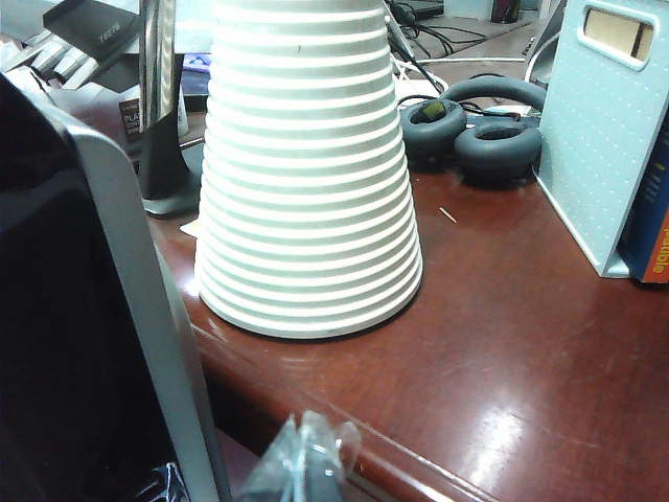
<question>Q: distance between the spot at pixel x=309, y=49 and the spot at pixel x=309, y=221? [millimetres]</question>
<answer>92 mm</answer>
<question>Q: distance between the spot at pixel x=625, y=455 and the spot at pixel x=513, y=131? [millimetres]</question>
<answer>349 mm</answer>
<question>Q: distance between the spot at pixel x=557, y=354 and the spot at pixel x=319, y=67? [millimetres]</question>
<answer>219 mm</answer>
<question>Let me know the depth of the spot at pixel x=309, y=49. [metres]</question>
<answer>0.246 m</answer>
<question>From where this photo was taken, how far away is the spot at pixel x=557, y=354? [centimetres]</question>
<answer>29.2 cm</answer>
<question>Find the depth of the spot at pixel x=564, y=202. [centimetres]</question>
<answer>43.0 cm</answer>
